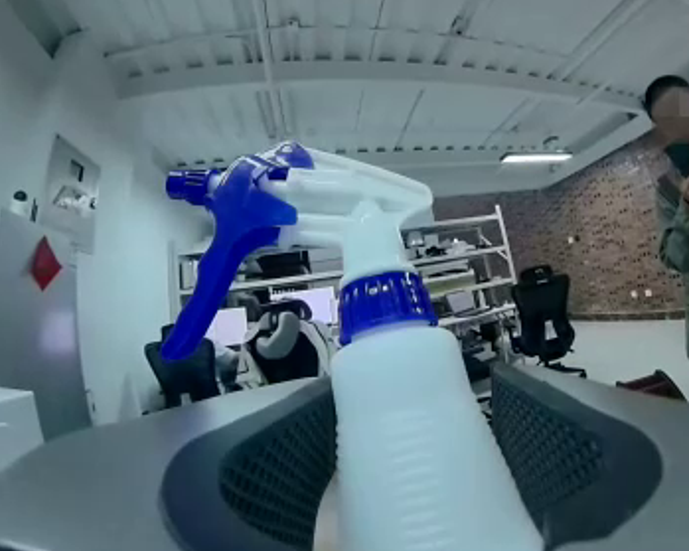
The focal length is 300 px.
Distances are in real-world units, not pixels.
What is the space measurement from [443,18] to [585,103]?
6.308 ft

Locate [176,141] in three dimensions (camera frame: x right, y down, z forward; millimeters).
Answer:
(-1670, -1218, 2604)

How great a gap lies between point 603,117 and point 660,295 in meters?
2.440

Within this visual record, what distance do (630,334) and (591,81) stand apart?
2.917m

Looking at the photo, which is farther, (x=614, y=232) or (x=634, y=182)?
(x=614, y=232)

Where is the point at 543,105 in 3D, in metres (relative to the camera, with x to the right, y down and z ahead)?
(2.113, -1.813, 2.404)

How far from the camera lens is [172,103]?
82.60 inches

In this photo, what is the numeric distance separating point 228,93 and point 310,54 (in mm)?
768

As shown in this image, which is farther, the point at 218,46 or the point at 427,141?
the point at 427,141

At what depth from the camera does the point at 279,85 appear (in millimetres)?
1839

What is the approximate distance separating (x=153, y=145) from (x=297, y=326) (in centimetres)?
233.3

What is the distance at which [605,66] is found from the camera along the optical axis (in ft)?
5.508

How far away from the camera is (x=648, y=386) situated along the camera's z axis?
1.285ft

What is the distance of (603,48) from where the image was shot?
1.476m

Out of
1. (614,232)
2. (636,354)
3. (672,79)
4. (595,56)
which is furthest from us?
(614,232)

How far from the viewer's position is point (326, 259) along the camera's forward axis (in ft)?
18.140

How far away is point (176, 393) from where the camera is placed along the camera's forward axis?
1930 millimetres

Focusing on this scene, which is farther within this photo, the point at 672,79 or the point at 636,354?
the point at 636,354

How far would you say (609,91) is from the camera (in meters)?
2.052

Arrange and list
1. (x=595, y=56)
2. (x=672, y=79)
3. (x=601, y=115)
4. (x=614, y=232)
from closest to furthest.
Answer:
(x=672, y=79) → (x=595, y=56) → (x=601, y=115) → (x=614, y=232)

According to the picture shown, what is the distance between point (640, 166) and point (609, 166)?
482 millimetres

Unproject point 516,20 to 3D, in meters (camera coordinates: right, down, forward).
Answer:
(1.155, -1.805, 1.402)

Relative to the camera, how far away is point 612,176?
2.843m
